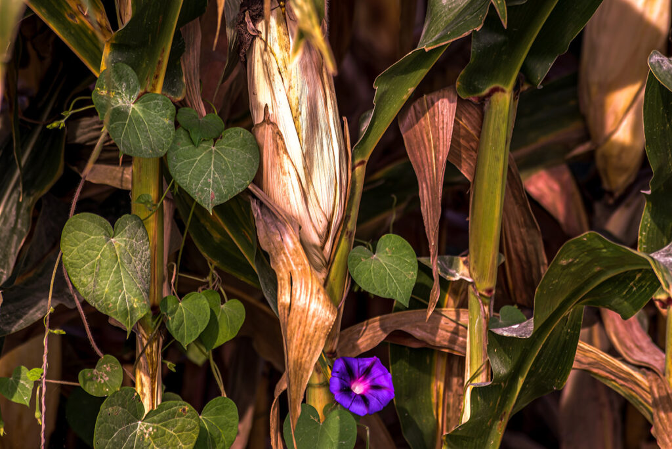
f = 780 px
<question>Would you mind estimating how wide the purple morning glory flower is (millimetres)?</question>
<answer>Around 56 mm.</answer>
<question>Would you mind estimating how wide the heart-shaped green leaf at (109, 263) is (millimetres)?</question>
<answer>Around 65 mm.</answer>
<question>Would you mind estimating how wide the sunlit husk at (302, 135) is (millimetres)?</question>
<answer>Around 66 mm.</answer>
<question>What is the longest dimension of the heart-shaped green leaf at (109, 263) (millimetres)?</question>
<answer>Around 92 mm.</answer>
